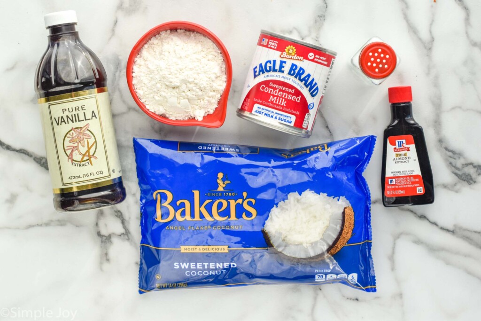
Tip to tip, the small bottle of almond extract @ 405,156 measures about 11.4 cm.
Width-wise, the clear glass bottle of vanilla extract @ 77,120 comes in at 6.1 cm.
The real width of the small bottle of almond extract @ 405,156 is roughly 4.3 cm.
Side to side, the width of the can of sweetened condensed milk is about 8.0 cm.
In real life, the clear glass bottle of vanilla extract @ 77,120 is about 17.3 cm long.
